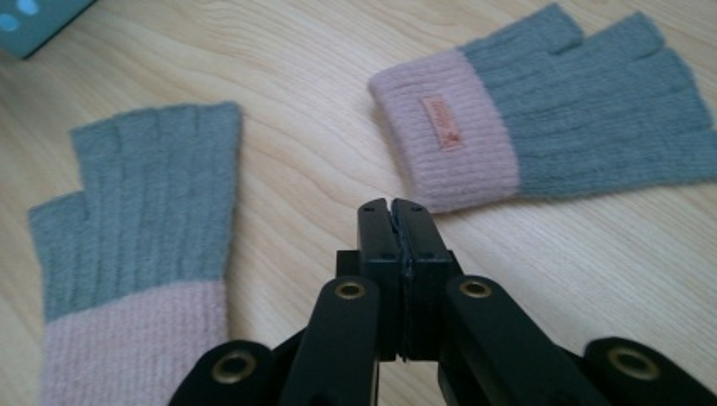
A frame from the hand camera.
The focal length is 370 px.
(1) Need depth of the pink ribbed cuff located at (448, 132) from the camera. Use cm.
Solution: Maybe 17.5 centimetres.
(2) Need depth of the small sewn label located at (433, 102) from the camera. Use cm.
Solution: Maybe 18.2 centimetres.
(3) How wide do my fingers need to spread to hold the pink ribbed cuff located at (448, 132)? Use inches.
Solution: 2.1 inches or so.
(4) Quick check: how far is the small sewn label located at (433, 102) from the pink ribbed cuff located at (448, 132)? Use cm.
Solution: Looks like 1.9 centimetres.
